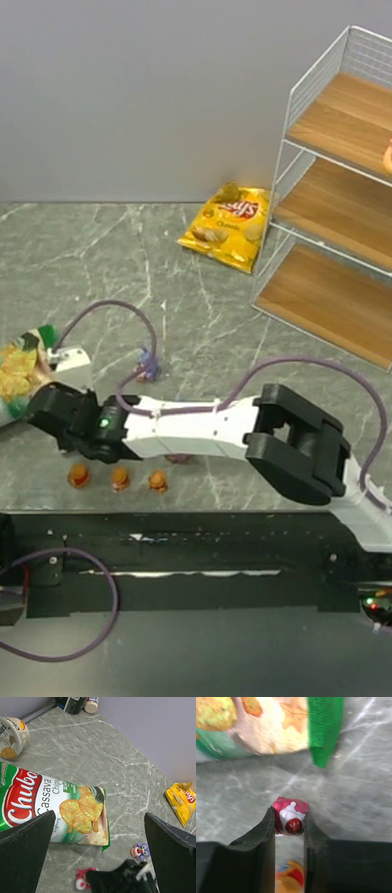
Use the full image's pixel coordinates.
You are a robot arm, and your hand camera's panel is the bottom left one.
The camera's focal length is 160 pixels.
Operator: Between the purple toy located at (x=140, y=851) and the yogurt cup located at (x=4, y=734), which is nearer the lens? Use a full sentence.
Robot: Looking at the yogurt cup located at (x=4, y=734) and the purple toy located at (x=140, y=851), the camera sits closer to the yogurt cup.
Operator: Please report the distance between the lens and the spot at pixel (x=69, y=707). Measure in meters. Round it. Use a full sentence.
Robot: In this image, the depth of the spot at pixel (x=69, y=707) is roughly 0.55 m.
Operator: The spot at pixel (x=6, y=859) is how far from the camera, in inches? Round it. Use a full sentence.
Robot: Relative to the camera, the spot at pixel (x=6, y=859) sits at a depth of 3 in.
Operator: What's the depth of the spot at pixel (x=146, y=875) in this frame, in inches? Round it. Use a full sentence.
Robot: The spot at pixel (x=146, y=875) is at a depth of 9 in.
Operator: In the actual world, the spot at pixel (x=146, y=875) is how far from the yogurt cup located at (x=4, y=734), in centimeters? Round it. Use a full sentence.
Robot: From the spot at pixel (x=146, y=875) to the yogurt cup located at (x=4, y=734) it is 39 cm.
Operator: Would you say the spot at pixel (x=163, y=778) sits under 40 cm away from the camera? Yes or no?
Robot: no
